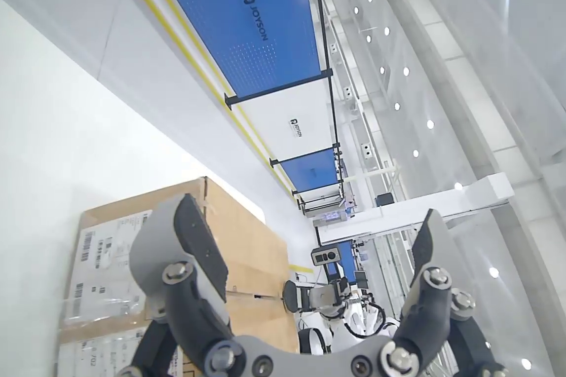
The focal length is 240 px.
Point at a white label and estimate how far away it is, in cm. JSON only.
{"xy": [104, 288], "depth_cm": 22.6}
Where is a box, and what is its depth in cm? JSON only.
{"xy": [104, 321], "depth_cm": 21.3}
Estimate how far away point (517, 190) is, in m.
5.856
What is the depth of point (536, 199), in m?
5.724
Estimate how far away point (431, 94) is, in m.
7.672
